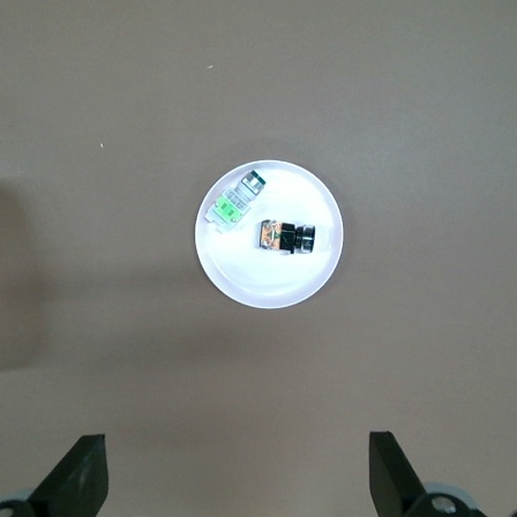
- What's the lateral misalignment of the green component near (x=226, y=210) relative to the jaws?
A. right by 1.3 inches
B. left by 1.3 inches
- B
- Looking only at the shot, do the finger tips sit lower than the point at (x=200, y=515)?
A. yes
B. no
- B
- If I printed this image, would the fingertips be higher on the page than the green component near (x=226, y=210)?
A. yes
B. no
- B
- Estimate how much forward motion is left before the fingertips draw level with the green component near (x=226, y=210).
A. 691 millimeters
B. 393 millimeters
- B
